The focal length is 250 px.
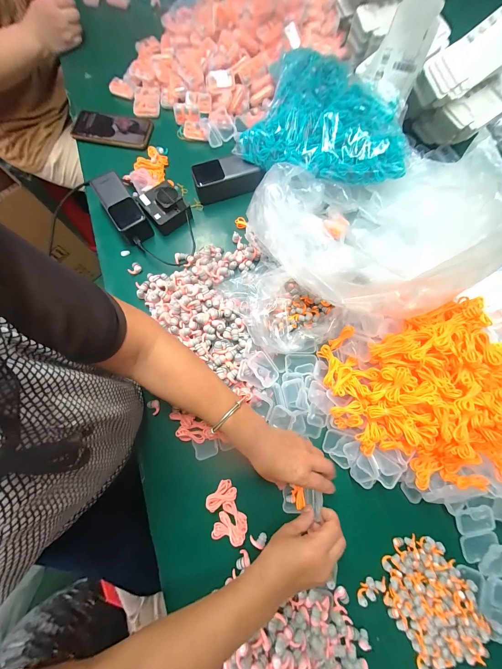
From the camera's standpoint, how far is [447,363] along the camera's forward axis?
13.41 inches

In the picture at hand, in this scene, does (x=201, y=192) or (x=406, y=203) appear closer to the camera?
(x=406, y=203)

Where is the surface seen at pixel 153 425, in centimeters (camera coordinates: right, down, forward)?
(-17.1, 16.1, 44.7)

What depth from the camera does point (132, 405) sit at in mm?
344

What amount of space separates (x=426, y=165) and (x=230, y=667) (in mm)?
751

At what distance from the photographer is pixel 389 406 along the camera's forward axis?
1.164ft

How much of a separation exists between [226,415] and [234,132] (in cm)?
55.5

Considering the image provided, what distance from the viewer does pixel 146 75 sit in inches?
21.94

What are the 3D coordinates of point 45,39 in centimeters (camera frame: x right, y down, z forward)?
(-47.6, -68.5, 58.9)

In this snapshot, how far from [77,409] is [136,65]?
0.753 metres

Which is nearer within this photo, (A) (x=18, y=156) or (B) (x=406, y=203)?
(B) (x=406, y=203)

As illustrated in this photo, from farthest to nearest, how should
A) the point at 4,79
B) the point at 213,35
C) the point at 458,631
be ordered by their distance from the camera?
the point at 4,79
the point at 213,35
the point at 458,631

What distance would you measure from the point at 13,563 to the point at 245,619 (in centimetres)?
23.2

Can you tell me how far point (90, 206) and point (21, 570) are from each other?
0.566 metres

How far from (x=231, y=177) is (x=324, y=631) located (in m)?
0.723

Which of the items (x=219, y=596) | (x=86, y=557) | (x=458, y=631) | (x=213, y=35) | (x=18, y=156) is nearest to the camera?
(x=219, y=596)

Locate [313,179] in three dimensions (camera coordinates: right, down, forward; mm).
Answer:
(111, -275, 451)

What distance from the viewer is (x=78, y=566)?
1.361 feet

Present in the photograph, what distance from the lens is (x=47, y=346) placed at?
20.3 centimetres

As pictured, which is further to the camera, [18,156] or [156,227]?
[18,156]

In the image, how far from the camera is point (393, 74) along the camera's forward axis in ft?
1.513

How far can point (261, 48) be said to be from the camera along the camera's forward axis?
1.666ft

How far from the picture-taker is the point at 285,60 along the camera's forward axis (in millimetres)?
455
